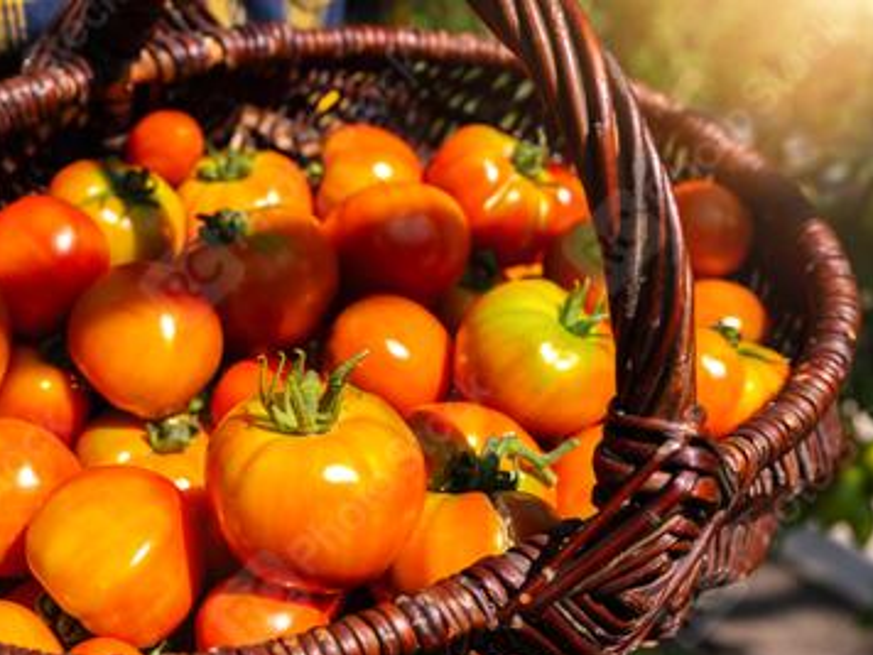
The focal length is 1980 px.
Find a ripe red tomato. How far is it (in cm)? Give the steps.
Location: (315, 482)
Edge pixels: (221, 425), (405, 536)
Size in the image = sqrt((405 - 221)**2 + (536 - 425)**2) = 215 px
True size ~ 7.7 cm
Distance = focal length * true size / size in the image = 1980 * 7.7 / 215 = 70.9 cm
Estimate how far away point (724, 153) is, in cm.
87.7
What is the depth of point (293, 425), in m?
0.725
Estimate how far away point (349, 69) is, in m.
0.946
